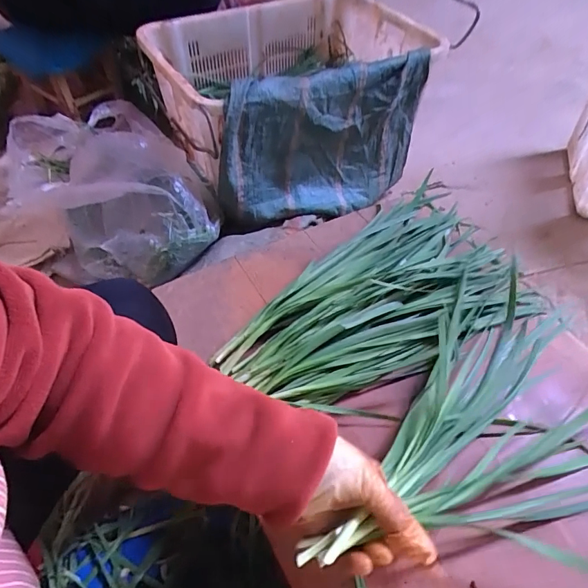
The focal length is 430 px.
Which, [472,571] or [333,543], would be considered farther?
[472,571]

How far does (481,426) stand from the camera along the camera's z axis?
0.424 metres

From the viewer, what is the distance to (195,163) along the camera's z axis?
102.9 cm

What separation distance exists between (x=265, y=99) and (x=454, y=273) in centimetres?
52.3

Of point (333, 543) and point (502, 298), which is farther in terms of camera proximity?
point (502, 298)

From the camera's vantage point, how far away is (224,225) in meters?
1.013

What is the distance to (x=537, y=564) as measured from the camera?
37.0cm

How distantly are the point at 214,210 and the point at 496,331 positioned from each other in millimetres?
683

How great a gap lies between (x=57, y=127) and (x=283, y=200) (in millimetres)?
631

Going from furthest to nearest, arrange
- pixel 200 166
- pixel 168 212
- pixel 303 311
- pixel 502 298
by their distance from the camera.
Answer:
pixel 200 166
pixel 168 212
pixel 502 298
pixel 303 311

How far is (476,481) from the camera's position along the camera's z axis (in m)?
0.356

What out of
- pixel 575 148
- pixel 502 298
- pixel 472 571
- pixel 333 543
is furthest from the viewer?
pixel 575 148

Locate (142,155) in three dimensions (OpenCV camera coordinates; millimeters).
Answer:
(-315, -287, 898)

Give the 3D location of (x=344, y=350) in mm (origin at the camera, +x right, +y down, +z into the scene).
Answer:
(53, 59, 454)

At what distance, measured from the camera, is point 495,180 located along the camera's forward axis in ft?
4.180

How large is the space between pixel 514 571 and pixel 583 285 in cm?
86.9

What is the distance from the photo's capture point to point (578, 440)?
1.428 ft

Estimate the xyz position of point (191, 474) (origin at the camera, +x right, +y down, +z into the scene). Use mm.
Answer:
(-72, 126, 302)

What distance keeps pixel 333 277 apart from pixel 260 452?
0.904ft

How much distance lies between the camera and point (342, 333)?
454 millimetres

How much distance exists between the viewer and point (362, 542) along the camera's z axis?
32.1 cm

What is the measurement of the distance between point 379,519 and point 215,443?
13.1cm

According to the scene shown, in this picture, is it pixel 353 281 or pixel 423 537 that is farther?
pixel 353 281
